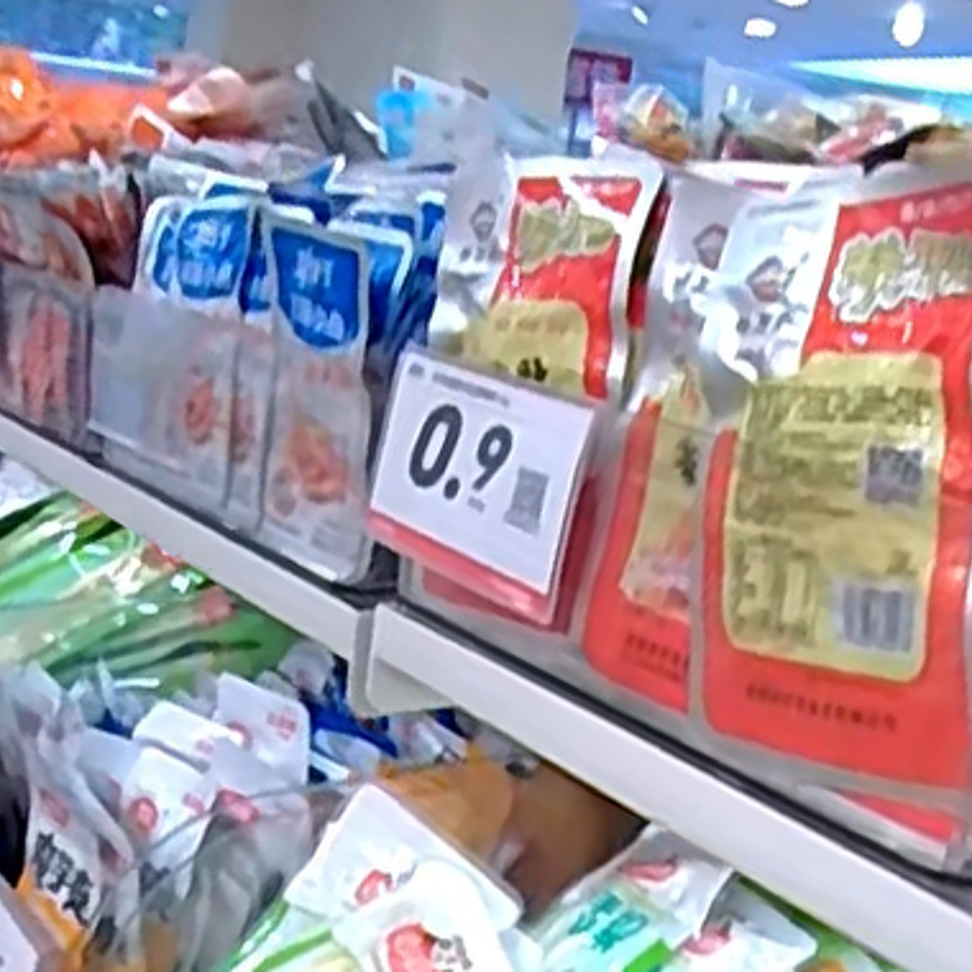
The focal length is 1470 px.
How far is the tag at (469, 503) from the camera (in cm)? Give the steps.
Edge pixels: (511, 378), (460, 587)
True span ≈ 6.5 cm
Apparent span = √((511 − 460)² + (587 − 378)²) = 215 px
Depth = focal length × true span / apparent span = 1470 × 6.5 / 215 = 44.4 cm
